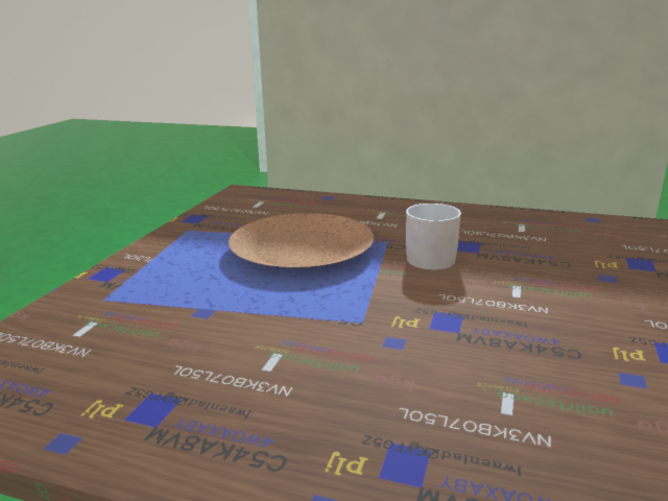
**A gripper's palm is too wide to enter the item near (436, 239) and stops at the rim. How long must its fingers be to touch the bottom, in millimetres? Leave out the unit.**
72

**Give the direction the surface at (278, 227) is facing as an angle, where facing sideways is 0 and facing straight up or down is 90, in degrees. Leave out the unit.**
65

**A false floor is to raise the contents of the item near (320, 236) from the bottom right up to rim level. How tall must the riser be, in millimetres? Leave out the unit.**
17

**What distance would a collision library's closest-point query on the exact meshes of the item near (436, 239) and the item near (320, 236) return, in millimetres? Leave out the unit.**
50

